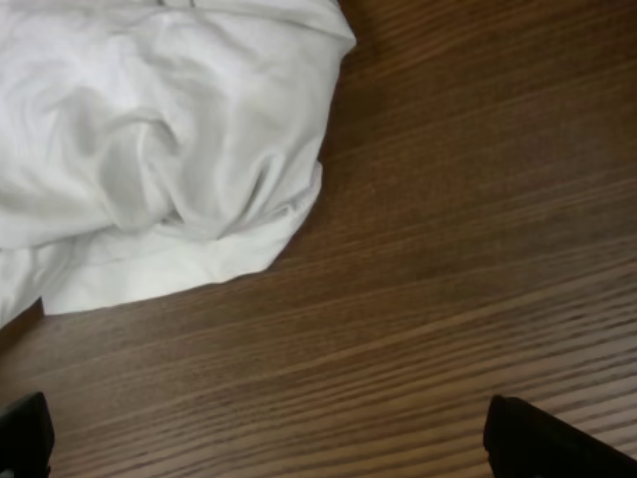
What about the white fabric at 78,137, within 30cm of the jaw tips?
A) Yes B) No
Answer: A
